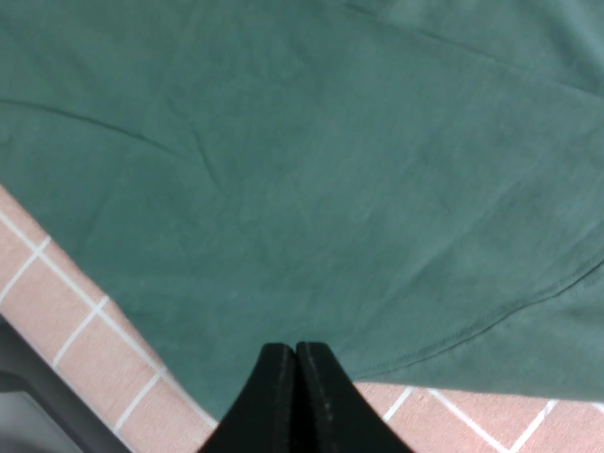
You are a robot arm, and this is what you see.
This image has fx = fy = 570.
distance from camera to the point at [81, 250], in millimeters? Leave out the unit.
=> 308
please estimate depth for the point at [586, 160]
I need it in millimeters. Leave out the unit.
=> 265
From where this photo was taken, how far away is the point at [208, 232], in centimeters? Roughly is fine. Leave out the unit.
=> 29
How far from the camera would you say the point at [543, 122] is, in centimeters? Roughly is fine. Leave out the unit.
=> 27
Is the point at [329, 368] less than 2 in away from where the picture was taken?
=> Nope.
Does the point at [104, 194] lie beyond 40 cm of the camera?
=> Nope.
